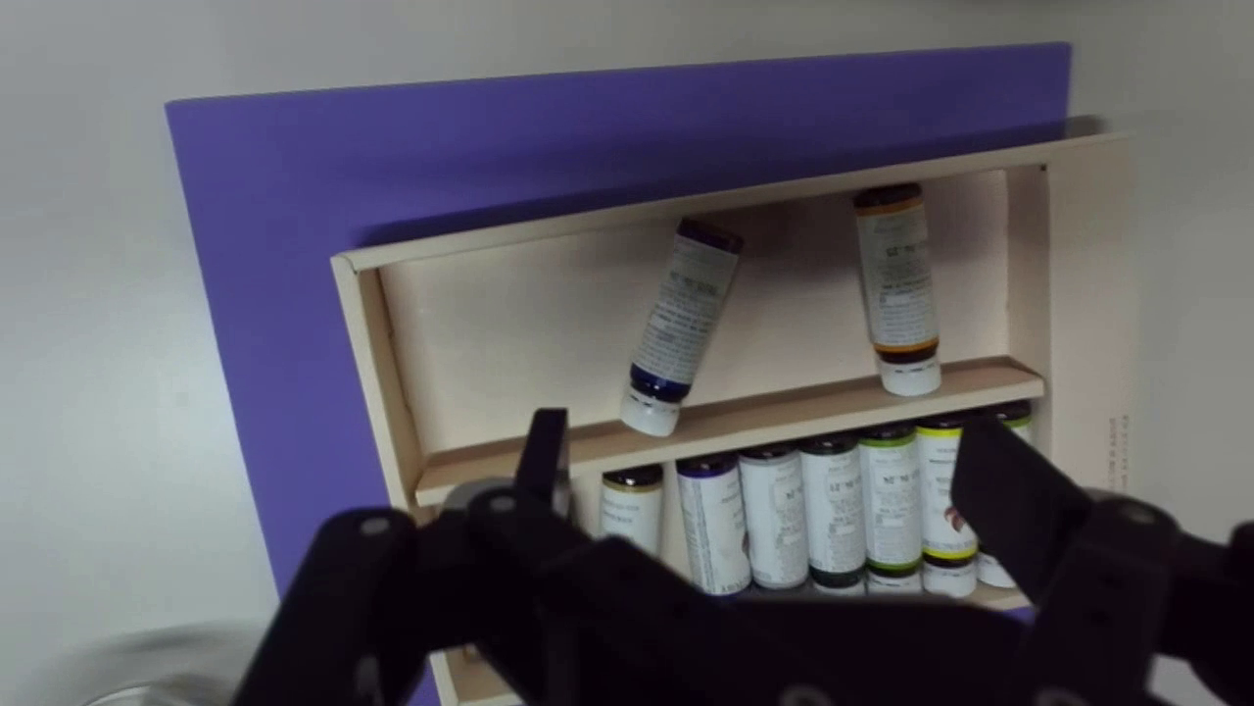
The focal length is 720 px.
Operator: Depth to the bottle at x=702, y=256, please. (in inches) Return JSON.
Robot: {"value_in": 10.0}
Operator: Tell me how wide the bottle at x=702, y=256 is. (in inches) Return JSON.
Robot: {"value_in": 0.9}
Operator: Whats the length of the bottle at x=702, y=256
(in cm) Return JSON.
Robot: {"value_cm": 8.0}
